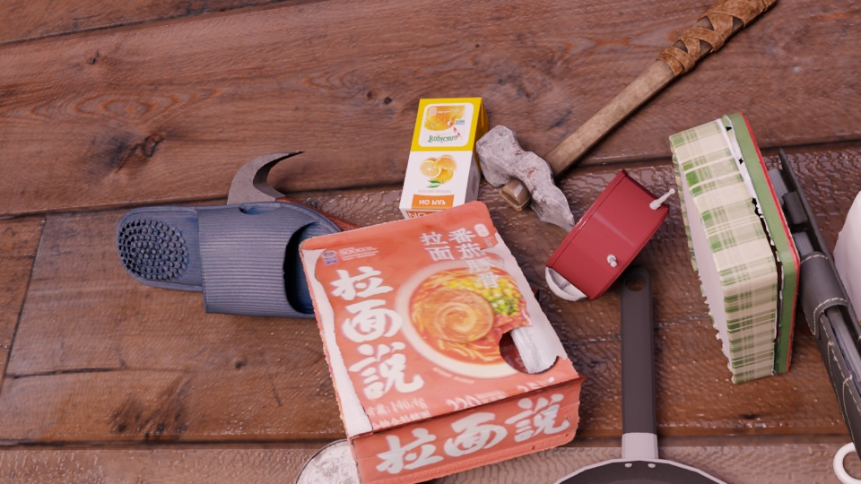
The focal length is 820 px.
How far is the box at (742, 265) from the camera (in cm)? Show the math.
Opposite edges: (699, 125), (783, 373)
Physical size: about 17.7 cm
Size in pixels = sqrt((783 - 699)^2 + (373 - 125)^2) = 262 px
Depth = focal length * physical size / size in pixels = 820 * 17.7 / 262 = 55.4 cm
